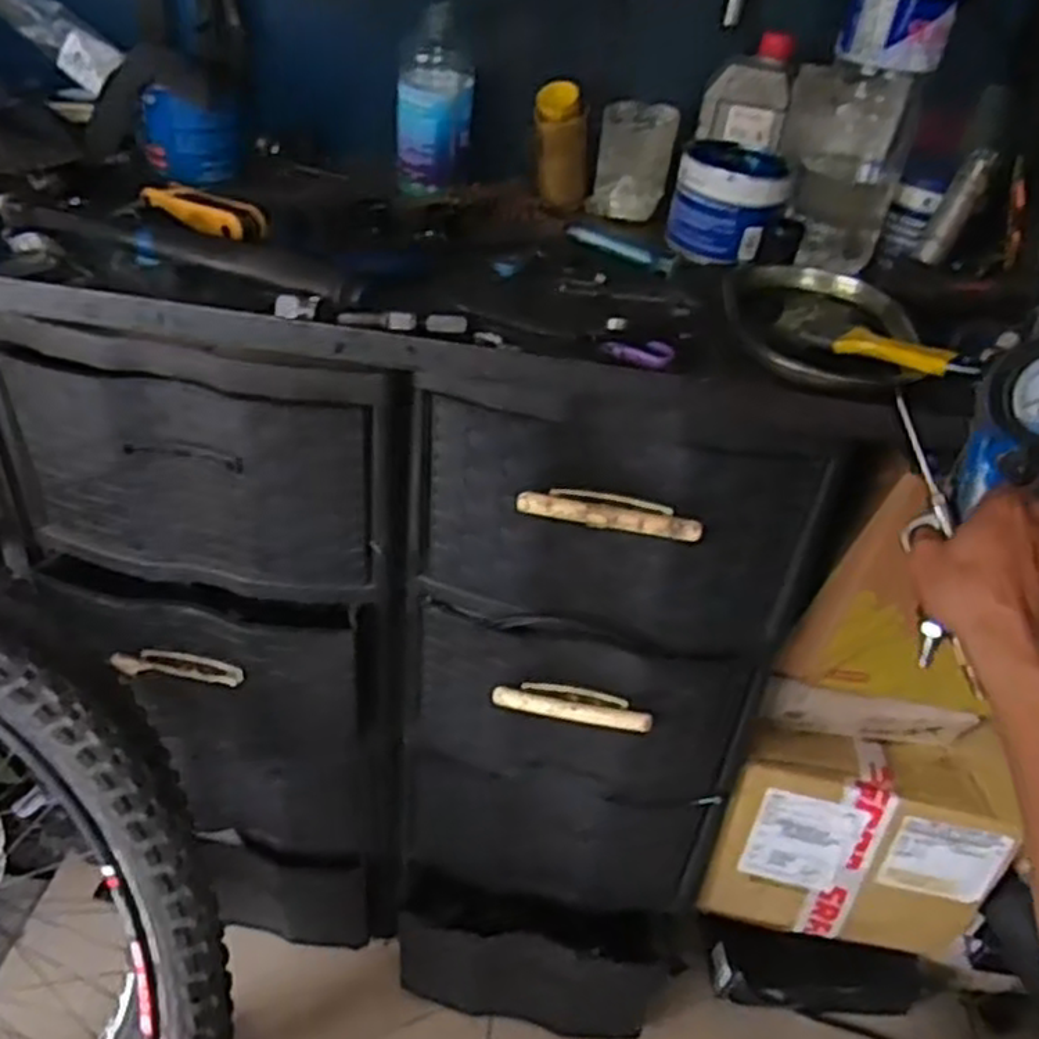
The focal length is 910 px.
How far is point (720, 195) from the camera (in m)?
0.829
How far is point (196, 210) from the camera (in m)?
0.790
